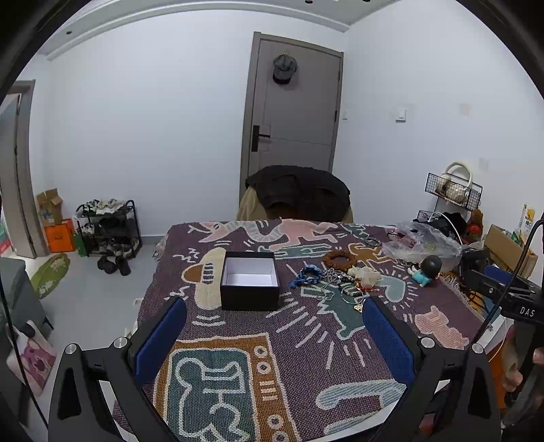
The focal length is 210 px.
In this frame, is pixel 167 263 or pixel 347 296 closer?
pixel 347 296

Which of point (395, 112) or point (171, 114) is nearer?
point (395, 112)

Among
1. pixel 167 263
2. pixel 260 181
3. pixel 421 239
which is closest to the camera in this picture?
pixel 167 263

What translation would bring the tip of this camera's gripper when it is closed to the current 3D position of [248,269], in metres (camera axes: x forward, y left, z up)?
(0.322, 0.056, -0.036)

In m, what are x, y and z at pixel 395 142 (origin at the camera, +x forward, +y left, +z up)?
(1.097, -0.790, 0.614)

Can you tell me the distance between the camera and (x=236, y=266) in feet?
1.482

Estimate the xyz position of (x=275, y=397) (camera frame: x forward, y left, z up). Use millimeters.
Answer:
(221, -2, -216)

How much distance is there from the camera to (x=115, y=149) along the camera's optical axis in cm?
135.8

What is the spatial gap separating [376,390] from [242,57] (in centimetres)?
209.2

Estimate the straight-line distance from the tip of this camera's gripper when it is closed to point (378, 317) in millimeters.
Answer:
67

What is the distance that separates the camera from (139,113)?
1.287m

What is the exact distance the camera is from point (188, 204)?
179.8 centimetres

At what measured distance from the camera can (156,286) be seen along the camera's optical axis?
1.220 ft

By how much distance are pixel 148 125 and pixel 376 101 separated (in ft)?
6.056

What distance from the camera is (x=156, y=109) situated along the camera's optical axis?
1322mm

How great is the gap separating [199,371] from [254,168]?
174.7cm

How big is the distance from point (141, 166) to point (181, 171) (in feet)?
1.287

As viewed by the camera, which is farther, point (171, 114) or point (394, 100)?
point (171, 114)

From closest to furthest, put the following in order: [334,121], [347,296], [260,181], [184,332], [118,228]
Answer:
[184,332], [347,296], [260,181], [118,228], [334,121]

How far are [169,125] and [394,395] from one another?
2000 millimetres

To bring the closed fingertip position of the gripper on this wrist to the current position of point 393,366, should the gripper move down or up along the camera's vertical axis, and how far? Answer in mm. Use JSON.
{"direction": "down", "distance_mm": 24}

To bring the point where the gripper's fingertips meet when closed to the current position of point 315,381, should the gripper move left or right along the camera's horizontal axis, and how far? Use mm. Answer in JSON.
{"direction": "right", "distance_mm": 61}

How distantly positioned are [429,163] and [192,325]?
4.138ft

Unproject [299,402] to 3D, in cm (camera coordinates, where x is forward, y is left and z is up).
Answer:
(21.5, -3.4, -22.3)

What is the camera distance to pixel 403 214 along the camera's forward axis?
3.659 ft

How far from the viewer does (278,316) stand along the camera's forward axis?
0.362 meters

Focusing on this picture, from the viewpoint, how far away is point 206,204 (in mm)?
1844
